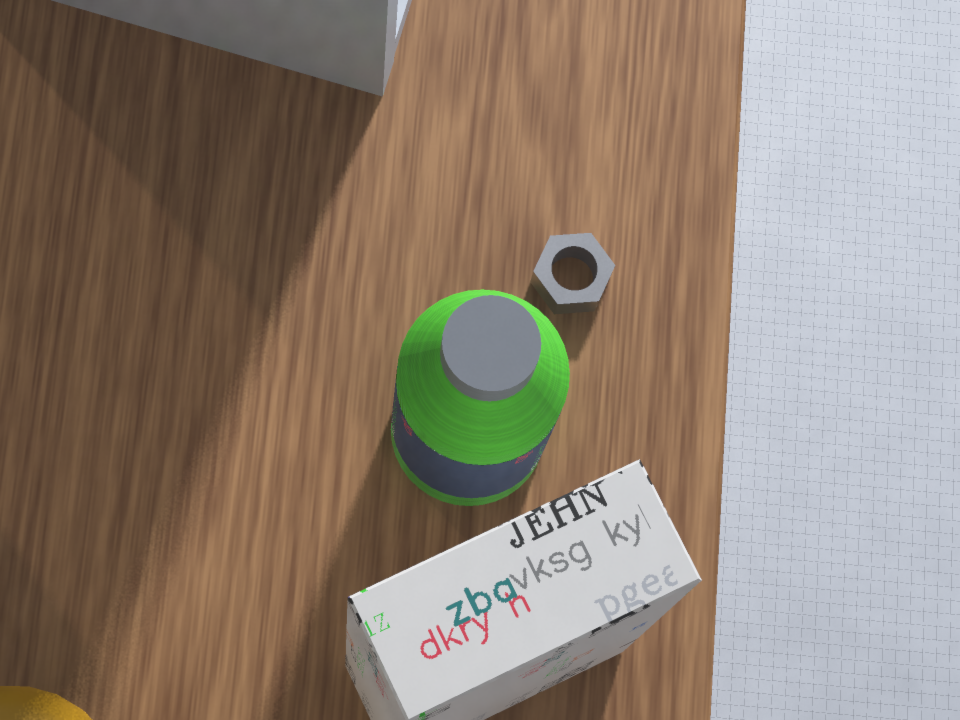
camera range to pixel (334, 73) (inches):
30.4
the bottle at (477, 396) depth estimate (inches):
25.2
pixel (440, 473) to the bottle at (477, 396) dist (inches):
2.7
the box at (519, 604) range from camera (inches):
22.4
